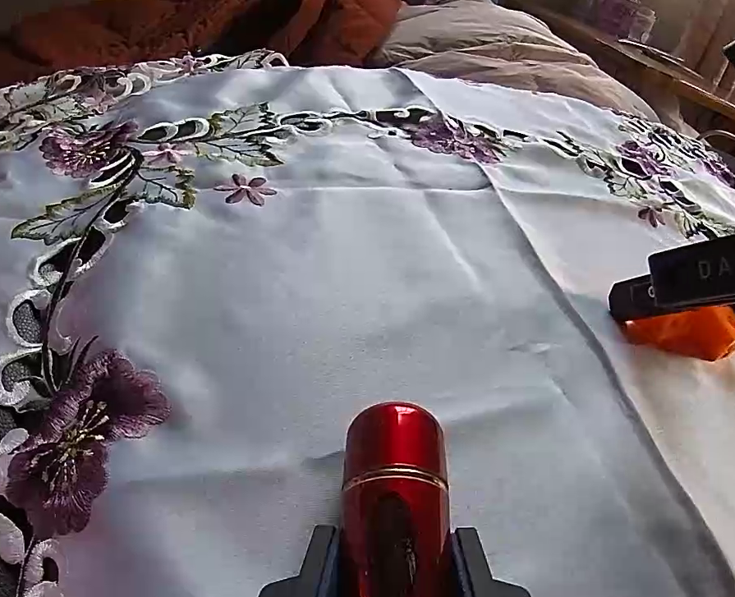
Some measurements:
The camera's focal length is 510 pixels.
The camera sees the spot at 531,563 at a depth of 12.1 cm.
The spot at 124,590 appears at a camera distance of 9.8 cm.
The distance from the camera to the spot at 418,19 is 65.7 cm.
